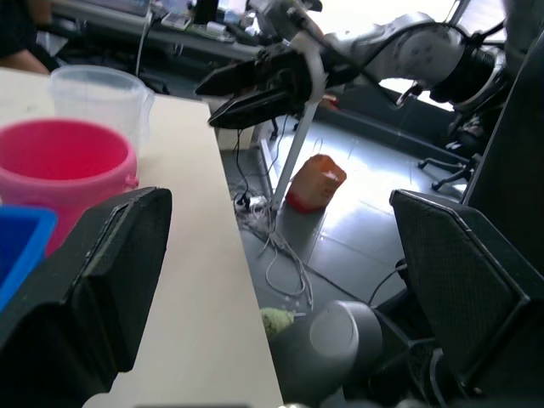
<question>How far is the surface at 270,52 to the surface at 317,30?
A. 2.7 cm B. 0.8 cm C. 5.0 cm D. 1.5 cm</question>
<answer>C. 5.0 cm</answer>
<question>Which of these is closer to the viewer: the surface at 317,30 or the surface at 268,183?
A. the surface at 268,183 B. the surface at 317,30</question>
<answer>B. the surface at 317,30</answer>
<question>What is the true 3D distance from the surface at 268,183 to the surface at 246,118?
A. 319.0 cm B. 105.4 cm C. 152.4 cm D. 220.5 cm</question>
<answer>B. 105.4 cm</answer>
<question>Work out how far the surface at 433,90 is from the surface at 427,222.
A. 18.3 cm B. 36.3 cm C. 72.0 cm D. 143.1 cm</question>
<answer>B. 36.3 cm</answer>
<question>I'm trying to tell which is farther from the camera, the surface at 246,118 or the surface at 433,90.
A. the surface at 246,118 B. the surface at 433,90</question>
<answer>B. the surface at 433,90</answer>
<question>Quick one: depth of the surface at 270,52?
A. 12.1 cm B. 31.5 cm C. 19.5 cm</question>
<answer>B. 31.5 cm</answer>
